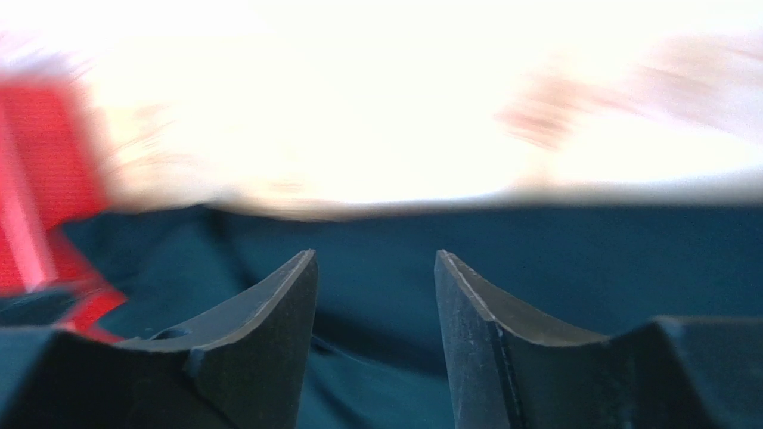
(1) Along the approach direction, how far must the gripper still advance to reach the t-shirt located at (x=573, y=259)? (Unit: millimetres)
Solution: About 38 millimeters
(2) Where does the t-shirt located at (x=573, y=259) sit laterally compared with the fingertips? (Unit: millimetres)
Solution: 114 millimeters right
